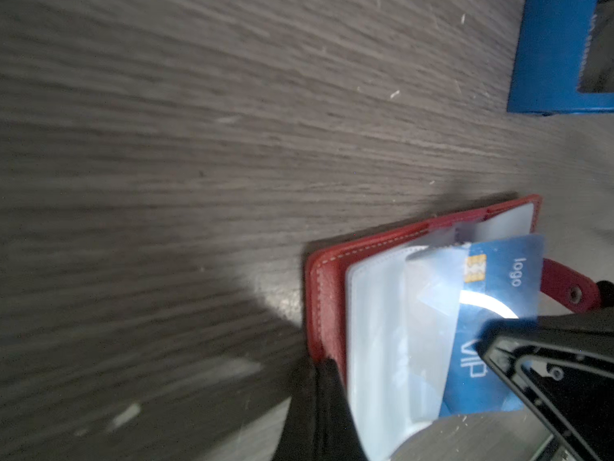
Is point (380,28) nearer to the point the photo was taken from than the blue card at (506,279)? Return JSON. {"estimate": true}
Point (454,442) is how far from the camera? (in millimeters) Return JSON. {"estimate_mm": 190}
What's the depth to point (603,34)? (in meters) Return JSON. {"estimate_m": 0.103}
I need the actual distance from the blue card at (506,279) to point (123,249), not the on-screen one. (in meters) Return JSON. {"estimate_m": 0.124}
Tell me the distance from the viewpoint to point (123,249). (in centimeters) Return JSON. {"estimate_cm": 5.9}
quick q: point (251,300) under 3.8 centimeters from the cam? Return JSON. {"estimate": false}
